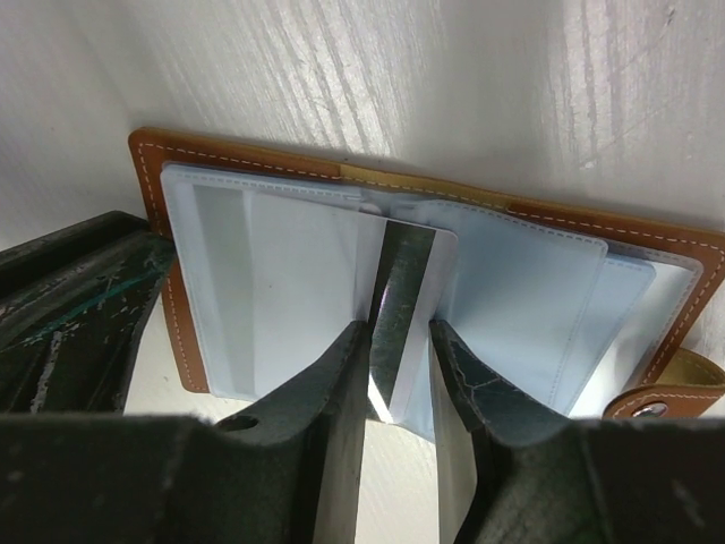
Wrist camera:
Input: Range to the brown card holder at (x=559, y=221)?
Output: Around 125mm.
Input: Range to the point at (x=647, y=128)?
Output: Around 107mm.
Input: Range to the point at (x=136, y=130)?
Output: Around 137mm.
Input: Range to the point at (x=392, y=503)?
Output: Around 234mm.
Input: Range to the point at (x=150, y=118)?
Output: Around 134mm.
Input: Range to the point at (x=610, y=275)?
Output: Around 128mm.
